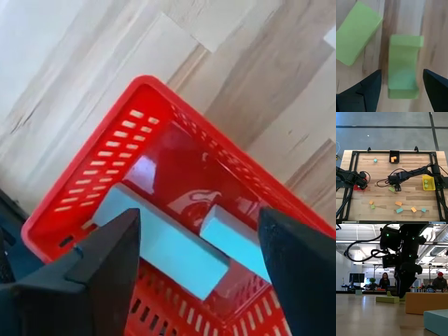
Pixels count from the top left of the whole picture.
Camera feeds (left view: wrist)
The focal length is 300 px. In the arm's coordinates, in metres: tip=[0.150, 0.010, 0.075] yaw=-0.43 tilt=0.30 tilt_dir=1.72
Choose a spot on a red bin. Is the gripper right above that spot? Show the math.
Red bin: at (104, 160)
Where the gripper would land: (214, 185)
Error right in the picture ≈ -0.059 m
Error up in the picture ≈ 0.019 m
Picture right, in the arm's axes = (cos(yaw), sin(yaw)) = (cos(-0.43), sin(-0.43)) = (0.909, -0.417)
Picture up, in the arm's axes = (-sin(yaw), cos(yaw)) = (0.417, 0.909)
Move = error right × picture right + error up × picture up = -0.059 × (0.909, -0.417) + 0.019 × (0.417, 0.909) = (-0.046, 0.042) m
Target = tip + move = (0.150, 0.010) + (-0.046, 0.042) = (0.104, 0.052) m
Length of the move = √((-0.046)² + 0.042²) = 0.062 m
Lined up (within 0.02 m)? 0.062 ≥ 0.02, so no
